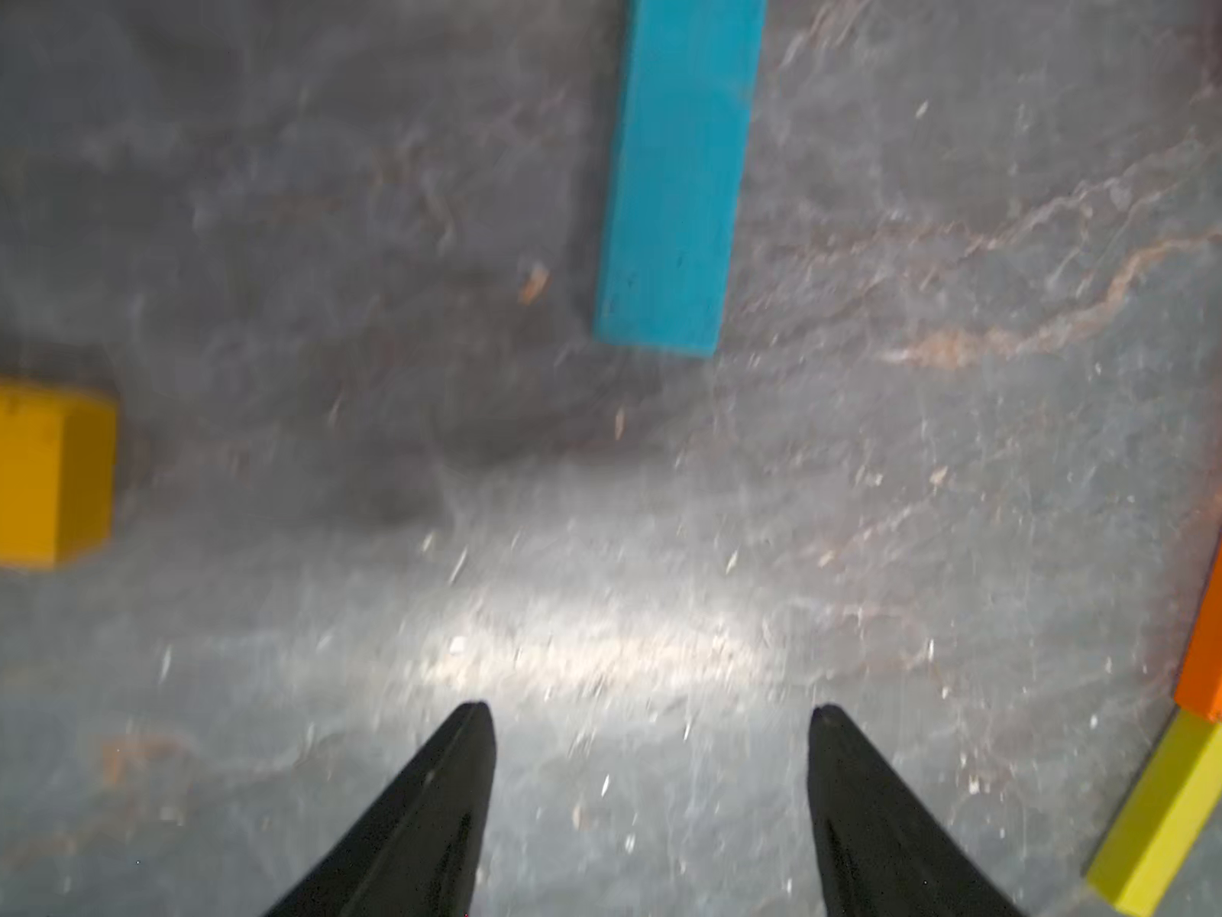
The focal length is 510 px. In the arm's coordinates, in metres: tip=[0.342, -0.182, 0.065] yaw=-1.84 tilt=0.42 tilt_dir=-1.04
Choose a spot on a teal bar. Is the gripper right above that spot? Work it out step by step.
Teal bar: pixel (670, 174)
Going straight down, the gripper lands at: (589, 603)
Offset right in the picture: about 0.017 m
Offset up in the picture: about 0.102 m
Picture right, in the arm's axes = (cos(yaw), sin(yaw)) = (cos(-1.84), sin(-1.84)) = (-0.266, -0.964)
Picture up, in the arm's axes = (-sin(yaw), cos(yaw)) = (0.964, -0.266)
Move = offset right * picture right + offset up * picture up = 0.017 * (-0.266, -0.964) + 0.102 * (0.964, -0.266) = (0.094, -0.044) m
Target = tip + move = (0.342, -0.182) + (0.094, -0.044) = (0.436, -0.226) m
Distance to move = sqrt(0.094^2 + (-0.044)^2) = 0.104 m
Lined up (within 0.02 m)? 0.104 >= 0.02, so no
